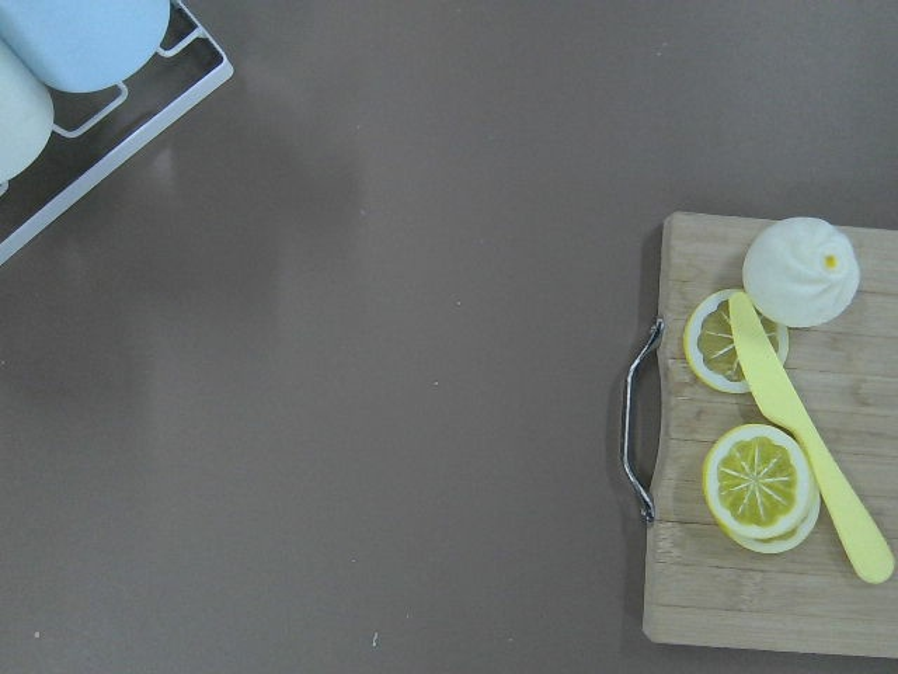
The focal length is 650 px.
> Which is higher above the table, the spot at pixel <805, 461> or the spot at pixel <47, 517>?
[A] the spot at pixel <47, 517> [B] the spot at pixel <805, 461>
[B]
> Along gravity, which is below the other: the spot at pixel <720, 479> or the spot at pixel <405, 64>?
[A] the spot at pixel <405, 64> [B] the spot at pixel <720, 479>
[A]
